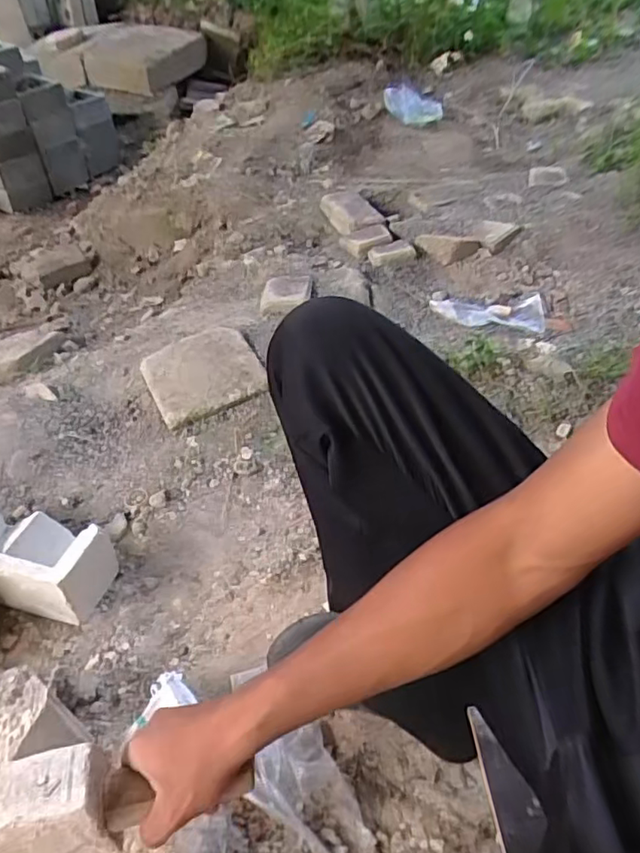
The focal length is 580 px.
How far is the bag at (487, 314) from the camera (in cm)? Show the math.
Edges: (431, 309), (543, 304)
Physical size ≈ 24.9 cm
Apparent size = sqrt((543 - 431)^2 + (309 - 304)^2) = 112 px
Depth = focal length * physical size / apparent size = 580 * 24.9 / 112 = 128.9 cm
